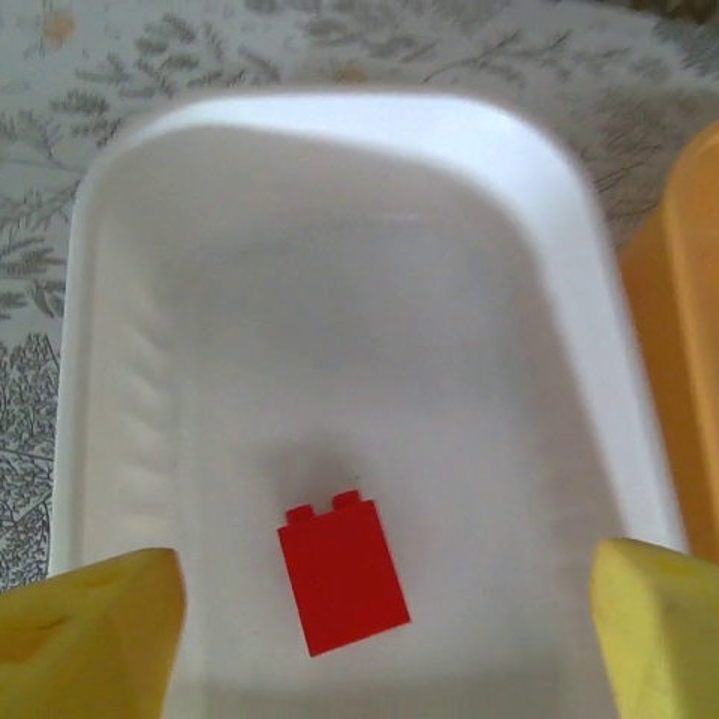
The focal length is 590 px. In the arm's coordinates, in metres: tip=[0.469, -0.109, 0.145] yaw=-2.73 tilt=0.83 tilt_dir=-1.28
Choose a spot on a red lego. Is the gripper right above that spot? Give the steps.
Red lego: at (345, 580)
Going straight down, the gripper lands at: (345, 579)
Gap right in the image ≈ 0.000 m
Gap up in the image ≈ -0.001 m
Image right, in the arm's axes = (cos(yaw), sin(yaw)) = (cos(-2.73), sin(-2.73)) = (-0.916, -0.400)
Image up, in the arm's axes = (-sin(yaw), cos(yaw)) = (0.400, -0.916)
Move = gap right × image right + gap up × image up = 0.000 × (-0.916, -0.400) + (-0.001) × (0.400, -0.916) = (0.000, 0.001) m
Goal = tip + move = (0.469, -0.109) + (0.000, 0.001) = (0.469, -0.108) m
Distance to move = √(0.000² + 0.001²) = 0.001 m
Lined up (within 0.02 m)? 0.001 < 0.02, so yes
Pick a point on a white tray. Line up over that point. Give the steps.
White tray: at (334, 292)
Going straight down, the gripper lands at: (345, 579)
Gap right in the image ≈ -0.003 m
Gap up in the image ≈ 0.110 m
Image right, in the arm's axes = (cos(yaw), sin(yaw)) = (cos(-2.73), sin(-2.73)) = (-0.916, -0.400)
Image up, in the arm's axes = (-sin(yaw), cos(yaw)) = (0.400, -0.916)
Move = gap right × image right + gap up × image up = -0.003 × (-0.916, -0.400) + 0.110 × (0.400, -0.916) = (0.047, -0.100) m
Goal = tip + move = (0.469, -0.109) + (0.047, -0.100) = (0.516, -0.209) m
Distance to move = √(0.047² + (-0.100)²) = 0.110 m
Already lined up (within 0.02 m)? 0.110 ≥ 0.02, so no
